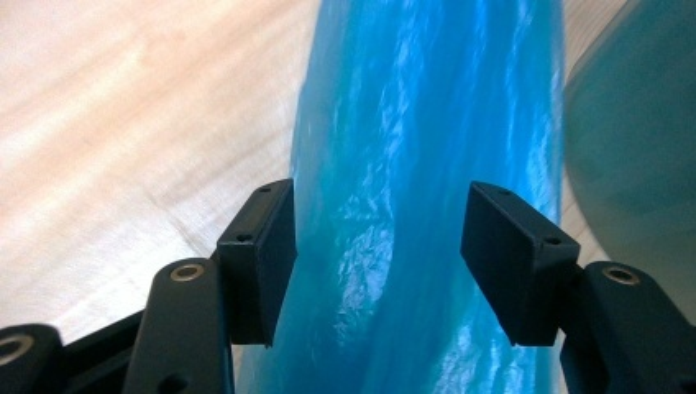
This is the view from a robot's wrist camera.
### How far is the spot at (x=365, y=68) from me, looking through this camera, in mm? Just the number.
146

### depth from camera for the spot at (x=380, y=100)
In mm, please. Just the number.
140

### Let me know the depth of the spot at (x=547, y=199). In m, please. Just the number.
0.139

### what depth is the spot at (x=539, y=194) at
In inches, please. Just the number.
5.5

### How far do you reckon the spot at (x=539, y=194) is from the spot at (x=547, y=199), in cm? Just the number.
0.4

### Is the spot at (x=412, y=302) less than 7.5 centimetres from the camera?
No

